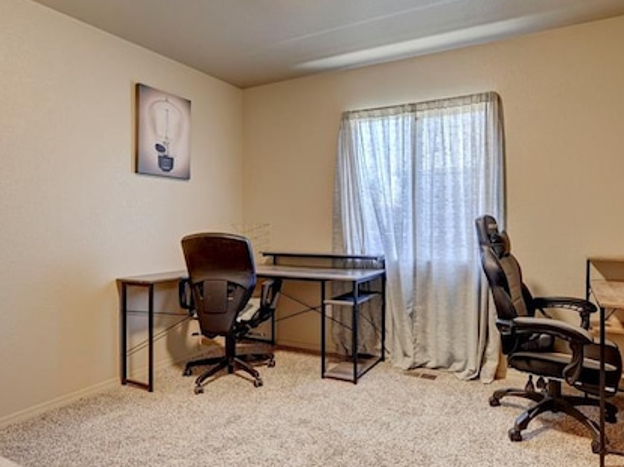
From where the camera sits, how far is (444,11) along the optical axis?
2.61m

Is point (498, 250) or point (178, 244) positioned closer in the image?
point (498, 250)

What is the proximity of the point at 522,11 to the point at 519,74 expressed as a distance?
500 mm

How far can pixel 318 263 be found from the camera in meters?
4.00

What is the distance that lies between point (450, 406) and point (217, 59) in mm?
3182

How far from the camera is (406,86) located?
3.45 meters

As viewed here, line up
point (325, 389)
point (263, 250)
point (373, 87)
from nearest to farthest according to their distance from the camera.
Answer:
point (325, 389), point (373, 87), point (263, 250)

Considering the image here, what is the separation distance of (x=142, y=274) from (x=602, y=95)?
11.8 ft

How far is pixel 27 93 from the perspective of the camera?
2.77 m

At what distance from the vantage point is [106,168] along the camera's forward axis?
10.6 ft

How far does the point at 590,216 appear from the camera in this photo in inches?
108

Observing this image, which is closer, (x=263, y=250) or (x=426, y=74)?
(x=426, y=74)

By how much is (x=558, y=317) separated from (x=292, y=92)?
299 centimetres

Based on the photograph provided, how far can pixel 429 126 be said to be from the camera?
3.29 metres

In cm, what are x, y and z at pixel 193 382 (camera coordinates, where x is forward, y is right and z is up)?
(332, -83, -106)

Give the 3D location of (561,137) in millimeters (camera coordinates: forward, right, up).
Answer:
(2813, 1767, 679)

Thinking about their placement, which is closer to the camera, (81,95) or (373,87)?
(81,95)

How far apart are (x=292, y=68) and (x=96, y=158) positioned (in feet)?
5.71

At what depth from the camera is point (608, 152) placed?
2.66 metres

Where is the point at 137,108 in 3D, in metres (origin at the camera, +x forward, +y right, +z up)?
(3.40, -1.31, 0.96)

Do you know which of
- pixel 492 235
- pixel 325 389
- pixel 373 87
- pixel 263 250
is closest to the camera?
pixel 492 235

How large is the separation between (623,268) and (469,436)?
1518 millimetres

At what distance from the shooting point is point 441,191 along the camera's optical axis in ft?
10.7
